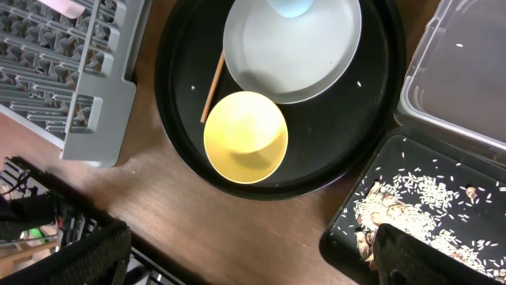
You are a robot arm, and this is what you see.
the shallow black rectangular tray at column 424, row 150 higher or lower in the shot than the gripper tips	higher
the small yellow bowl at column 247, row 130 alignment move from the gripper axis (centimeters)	0.7 to the left, 7.0 down
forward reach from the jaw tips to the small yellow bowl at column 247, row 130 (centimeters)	27.8
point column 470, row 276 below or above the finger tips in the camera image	below
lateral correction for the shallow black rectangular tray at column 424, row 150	right
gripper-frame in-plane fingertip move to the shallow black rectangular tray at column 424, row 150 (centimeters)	20.6 to the right, 6.4 down
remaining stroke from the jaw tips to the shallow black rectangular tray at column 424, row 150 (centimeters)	20.3
